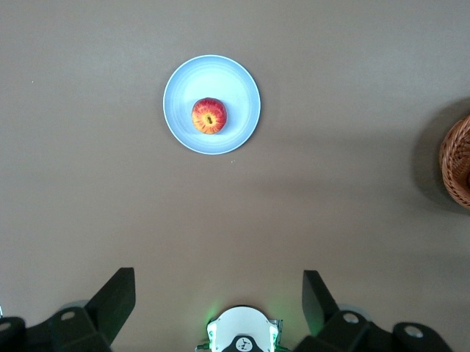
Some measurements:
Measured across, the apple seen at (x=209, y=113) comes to 0.07 metres.
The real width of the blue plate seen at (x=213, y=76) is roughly 0.20 metres.
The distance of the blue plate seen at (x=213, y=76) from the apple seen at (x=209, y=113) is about 0.09 metres.
